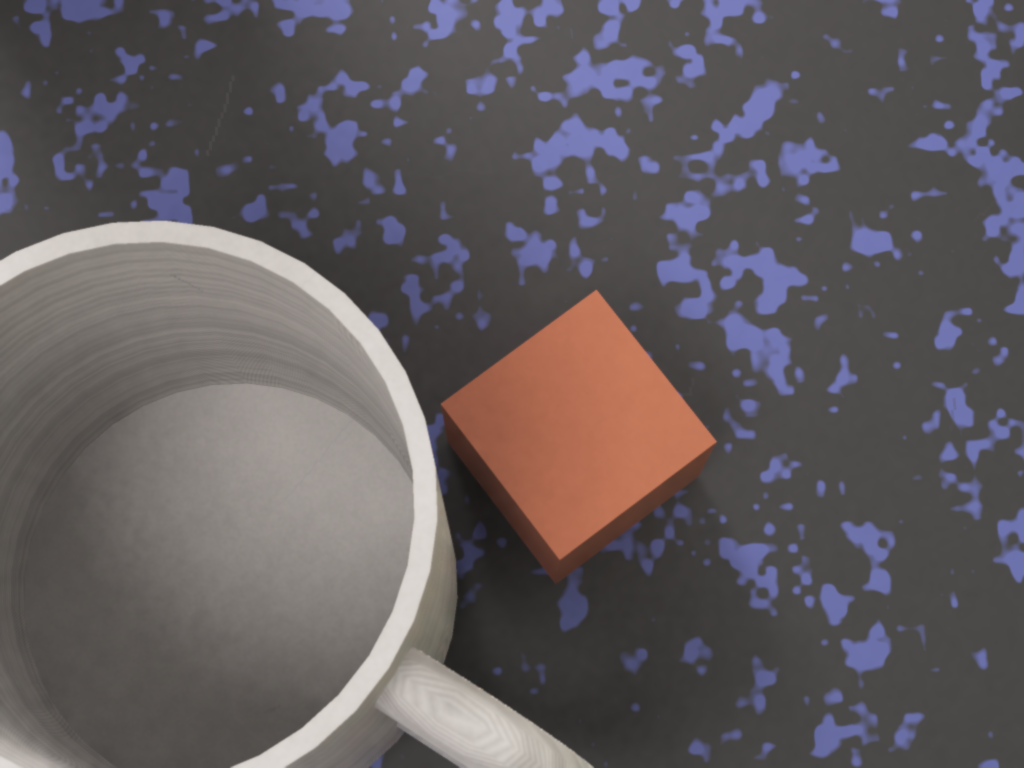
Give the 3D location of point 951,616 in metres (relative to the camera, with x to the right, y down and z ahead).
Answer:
(0.078, 0.041, 0.347)

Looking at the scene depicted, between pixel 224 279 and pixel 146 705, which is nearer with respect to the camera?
pixel 224 279

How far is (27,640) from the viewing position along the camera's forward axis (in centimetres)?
34.2

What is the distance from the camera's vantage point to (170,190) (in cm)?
36.5

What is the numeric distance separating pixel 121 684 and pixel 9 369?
72mm

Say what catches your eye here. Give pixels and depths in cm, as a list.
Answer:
- cube (576, 436): 32.2 cm

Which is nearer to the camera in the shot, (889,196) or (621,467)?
(621,467)

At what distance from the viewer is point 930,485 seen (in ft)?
1.157

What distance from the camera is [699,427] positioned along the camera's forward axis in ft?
1.056

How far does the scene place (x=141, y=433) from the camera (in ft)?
1.151

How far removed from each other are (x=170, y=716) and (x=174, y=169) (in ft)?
0.332

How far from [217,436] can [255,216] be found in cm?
4.3

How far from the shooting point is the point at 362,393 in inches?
12.32

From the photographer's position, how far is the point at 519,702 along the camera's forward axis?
1.129ft

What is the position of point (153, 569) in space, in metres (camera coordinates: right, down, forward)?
(-0.063, 0.033, 0.345)

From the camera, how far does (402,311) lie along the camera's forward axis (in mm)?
360

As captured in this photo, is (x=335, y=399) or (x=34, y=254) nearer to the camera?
(x=34, y=254)

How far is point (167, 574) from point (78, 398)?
38 millimetres
